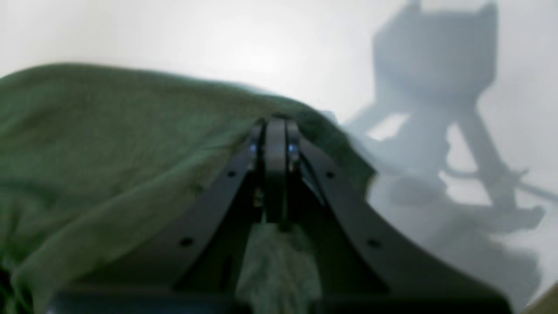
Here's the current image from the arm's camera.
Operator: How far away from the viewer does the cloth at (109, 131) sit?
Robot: About 13.6 centimetres.
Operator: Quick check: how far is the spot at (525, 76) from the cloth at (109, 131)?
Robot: About 20.3 centimetres.
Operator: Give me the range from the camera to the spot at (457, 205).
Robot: About 12.1 centimetres.
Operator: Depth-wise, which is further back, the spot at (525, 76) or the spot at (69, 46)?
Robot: The spot at (69, 46).
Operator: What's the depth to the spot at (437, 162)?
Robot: About 11.4 centimetres.
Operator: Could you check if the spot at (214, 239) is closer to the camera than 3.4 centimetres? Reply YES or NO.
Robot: NO.
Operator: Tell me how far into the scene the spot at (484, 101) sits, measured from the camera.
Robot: About 10.1 centimetres.
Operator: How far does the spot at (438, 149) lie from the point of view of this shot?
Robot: About 11.2 centimetres.
